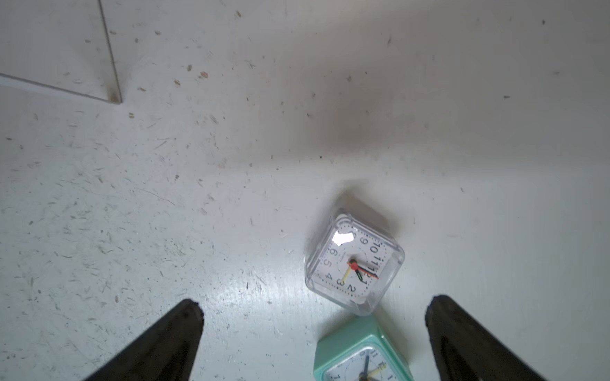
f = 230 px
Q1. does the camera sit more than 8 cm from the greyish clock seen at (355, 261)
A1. Yes

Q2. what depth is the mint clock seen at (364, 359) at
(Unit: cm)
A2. Close to 19 cm.

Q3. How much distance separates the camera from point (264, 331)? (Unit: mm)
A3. It's roughly 222 mm from the lens.

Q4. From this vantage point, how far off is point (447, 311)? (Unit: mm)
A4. Estimated at 83 mm.

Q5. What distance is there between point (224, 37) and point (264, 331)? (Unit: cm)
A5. Roughly 25 cm in a straight line.

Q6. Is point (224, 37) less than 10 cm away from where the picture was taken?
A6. No

